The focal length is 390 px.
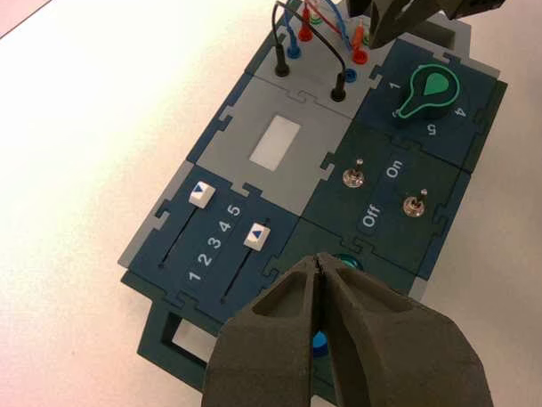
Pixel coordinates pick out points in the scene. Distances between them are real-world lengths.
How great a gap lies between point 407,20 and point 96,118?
1.150ft

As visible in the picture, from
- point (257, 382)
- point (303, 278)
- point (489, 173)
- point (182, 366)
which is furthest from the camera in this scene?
point (489, 173)

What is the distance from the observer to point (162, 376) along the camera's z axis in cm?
36.0

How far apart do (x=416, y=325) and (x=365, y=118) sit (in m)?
0.277

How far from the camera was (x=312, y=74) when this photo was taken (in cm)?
34.9

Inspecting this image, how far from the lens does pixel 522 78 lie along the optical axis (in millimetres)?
433

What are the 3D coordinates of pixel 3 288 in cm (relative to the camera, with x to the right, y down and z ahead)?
(-26.7, 8.5, 39.5)

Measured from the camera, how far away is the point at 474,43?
1.483 ft

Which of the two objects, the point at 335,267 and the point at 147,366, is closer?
the point at 335,267

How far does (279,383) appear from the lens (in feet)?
0.227

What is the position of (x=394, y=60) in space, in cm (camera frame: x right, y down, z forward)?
(11.4, -13.2, 34.9)

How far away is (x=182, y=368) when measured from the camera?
278 millimetres

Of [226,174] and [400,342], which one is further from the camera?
[226,174]

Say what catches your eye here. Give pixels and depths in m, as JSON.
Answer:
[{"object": "green knob", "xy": [430, 88], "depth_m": 0.314}]

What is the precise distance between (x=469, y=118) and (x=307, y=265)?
0.275m

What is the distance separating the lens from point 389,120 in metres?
0.330

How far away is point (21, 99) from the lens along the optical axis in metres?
0.464

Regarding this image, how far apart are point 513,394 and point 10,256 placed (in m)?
0.505
